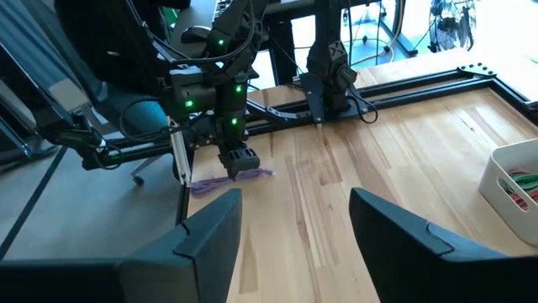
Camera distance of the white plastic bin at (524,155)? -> Around 44.2 centimeters.
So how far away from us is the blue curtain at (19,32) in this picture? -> Maybe 208.6 centimeters.
